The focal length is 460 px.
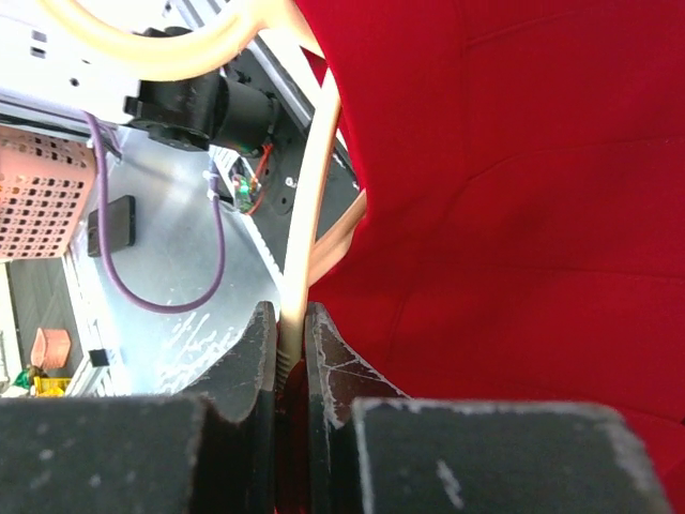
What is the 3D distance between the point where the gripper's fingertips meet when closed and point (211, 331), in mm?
386

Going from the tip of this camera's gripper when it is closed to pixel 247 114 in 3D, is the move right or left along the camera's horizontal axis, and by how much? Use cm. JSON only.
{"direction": "left", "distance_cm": 7.1}

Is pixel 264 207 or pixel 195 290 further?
pixel 195 290

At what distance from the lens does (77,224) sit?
782 millimetres

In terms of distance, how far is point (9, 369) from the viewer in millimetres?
3783

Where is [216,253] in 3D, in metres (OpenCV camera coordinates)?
(-0.141, -0.004, 0.508)

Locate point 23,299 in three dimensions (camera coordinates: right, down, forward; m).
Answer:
(-2.736, 0.362, 3.696)

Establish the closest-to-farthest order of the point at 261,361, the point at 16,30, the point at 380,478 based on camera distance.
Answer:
the point at 380,478, the point at 261,361, the point at 16,30

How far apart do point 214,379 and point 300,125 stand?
1.227 feet

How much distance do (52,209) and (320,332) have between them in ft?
2.579

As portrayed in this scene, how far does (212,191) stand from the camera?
1.676ft

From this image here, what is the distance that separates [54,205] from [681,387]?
0.822 metres

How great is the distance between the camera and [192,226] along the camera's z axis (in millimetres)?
544

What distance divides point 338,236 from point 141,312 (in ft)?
1.792

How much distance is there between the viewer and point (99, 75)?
1.018 ft

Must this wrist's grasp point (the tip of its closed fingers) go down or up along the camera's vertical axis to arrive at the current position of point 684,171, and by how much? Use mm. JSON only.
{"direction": "up", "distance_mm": 54}

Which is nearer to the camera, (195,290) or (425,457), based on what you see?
(425,457)

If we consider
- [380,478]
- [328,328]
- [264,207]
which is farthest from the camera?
[264,207]

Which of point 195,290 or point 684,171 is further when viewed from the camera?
point 195,290

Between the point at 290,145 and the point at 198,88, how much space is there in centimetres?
10.1

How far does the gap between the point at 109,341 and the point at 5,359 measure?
4.190 metres

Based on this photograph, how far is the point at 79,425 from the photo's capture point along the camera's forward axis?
31 millimetres

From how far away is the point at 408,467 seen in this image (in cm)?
3.2

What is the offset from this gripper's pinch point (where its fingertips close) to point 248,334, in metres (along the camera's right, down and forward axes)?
(-0.006, 0.001, -0.042)

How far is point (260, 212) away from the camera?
459 millimetres

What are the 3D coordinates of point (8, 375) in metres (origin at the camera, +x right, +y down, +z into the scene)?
(-2.942, 1.042, 3.776)

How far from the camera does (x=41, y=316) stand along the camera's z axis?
3323mm
